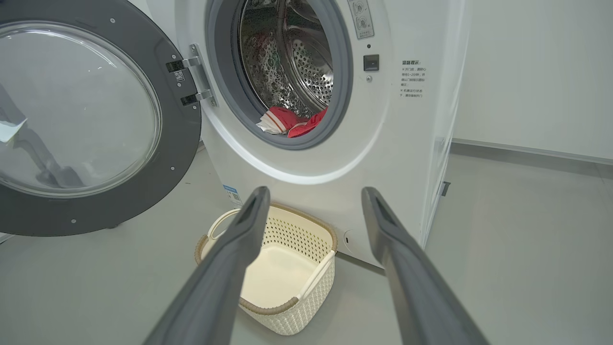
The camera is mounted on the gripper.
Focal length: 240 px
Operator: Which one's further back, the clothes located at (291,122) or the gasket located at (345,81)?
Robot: the clothes
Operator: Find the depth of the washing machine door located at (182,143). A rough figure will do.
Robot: 54 cm
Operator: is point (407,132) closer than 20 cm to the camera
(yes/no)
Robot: no
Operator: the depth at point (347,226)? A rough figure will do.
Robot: 56 cm
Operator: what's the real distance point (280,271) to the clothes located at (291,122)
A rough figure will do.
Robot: 39 cm
